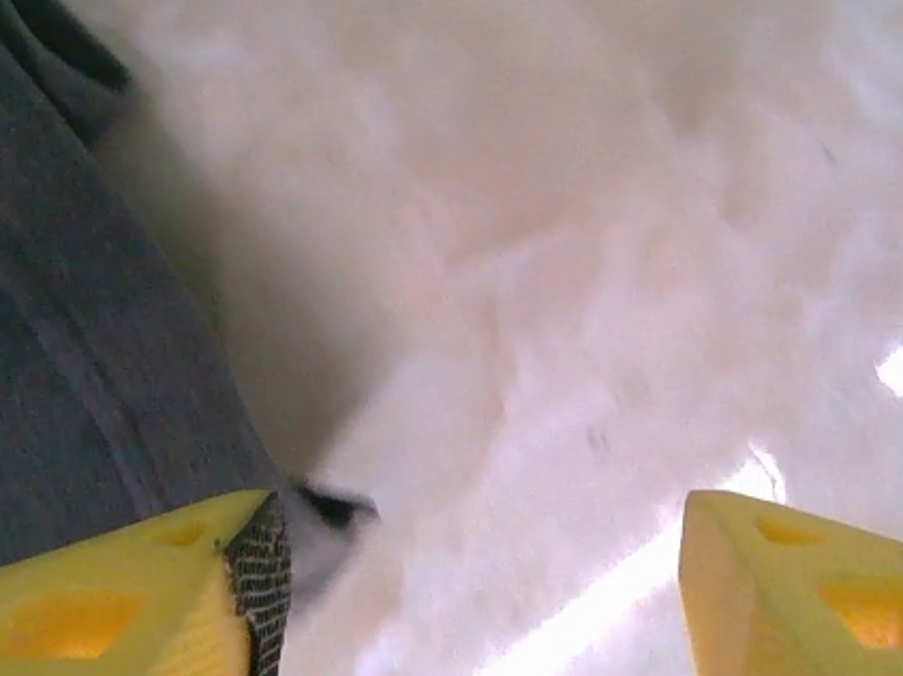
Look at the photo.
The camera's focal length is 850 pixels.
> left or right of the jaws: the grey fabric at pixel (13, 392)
Left.
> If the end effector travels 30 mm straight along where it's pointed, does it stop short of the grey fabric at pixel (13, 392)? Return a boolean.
True
